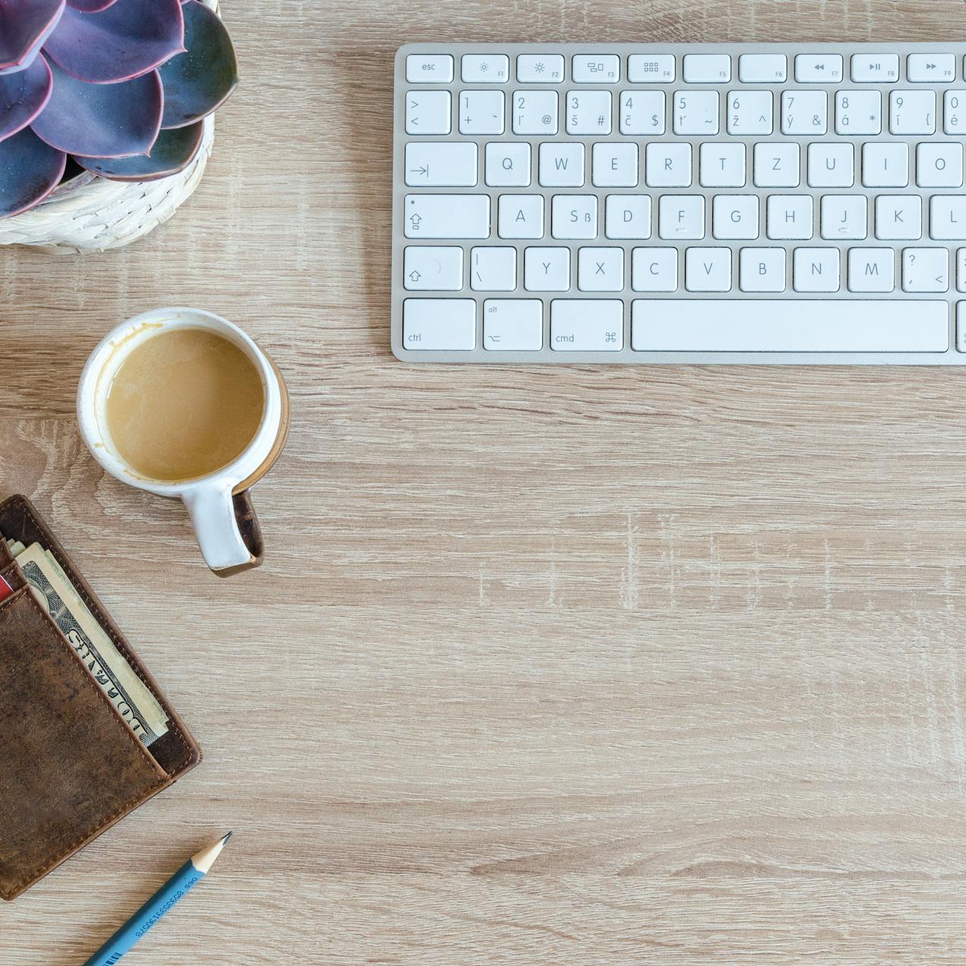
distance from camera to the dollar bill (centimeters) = 46.4
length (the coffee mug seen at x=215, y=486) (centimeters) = 9.1
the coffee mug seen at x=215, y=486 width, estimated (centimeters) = 6.4
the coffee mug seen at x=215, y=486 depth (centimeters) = 42.8
